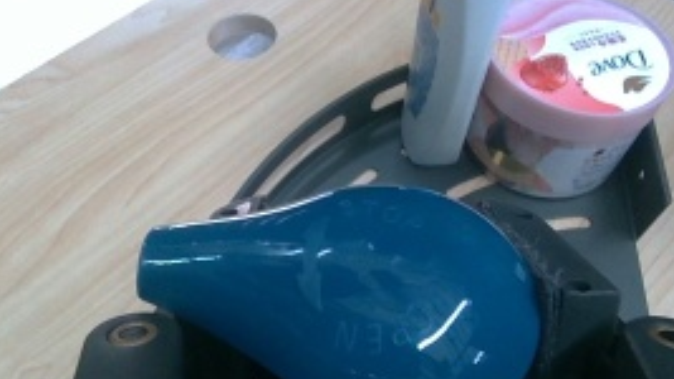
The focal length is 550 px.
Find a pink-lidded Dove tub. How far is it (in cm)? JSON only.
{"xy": [581, 69], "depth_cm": 27.2}
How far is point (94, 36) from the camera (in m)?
0.402
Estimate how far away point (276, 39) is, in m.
0.400
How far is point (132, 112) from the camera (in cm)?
36.0
